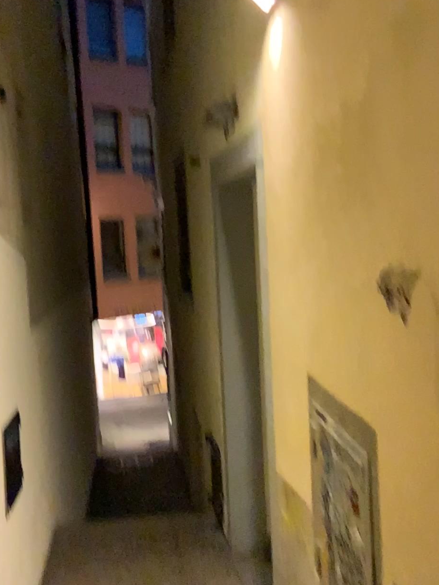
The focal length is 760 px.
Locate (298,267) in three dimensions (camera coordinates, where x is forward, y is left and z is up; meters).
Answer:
(3.02, -0.31, 0.10)

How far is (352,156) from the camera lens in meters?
2.20

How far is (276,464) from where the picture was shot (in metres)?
3.62

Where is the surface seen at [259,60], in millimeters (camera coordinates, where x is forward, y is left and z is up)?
(3895, -202, 1185)

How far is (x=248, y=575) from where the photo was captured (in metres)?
4.64

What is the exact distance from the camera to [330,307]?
245 centimetres

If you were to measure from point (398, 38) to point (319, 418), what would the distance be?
1332 millimetres

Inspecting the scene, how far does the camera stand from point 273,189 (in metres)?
3.44

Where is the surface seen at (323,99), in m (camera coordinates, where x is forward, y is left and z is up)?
(2.49, -0.34, 0.63)

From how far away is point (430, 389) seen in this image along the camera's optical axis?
166cm

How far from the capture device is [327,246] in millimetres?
2488

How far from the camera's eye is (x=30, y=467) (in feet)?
15.8

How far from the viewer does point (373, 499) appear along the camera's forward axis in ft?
6.91
